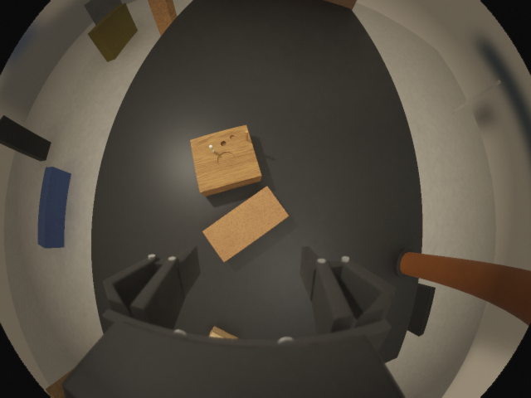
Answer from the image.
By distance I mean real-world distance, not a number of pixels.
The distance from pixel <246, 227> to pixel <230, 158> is 15 cm.
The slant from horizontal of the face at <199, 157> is 0 degrees.
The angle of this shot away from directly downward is 10 degrees.
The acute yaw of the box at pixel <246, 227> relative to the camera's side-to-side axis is 36 degrees.
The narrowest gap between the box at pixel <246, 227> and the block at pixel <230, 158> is 2 cm.
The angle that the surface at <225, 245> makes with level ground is 0 degrees.
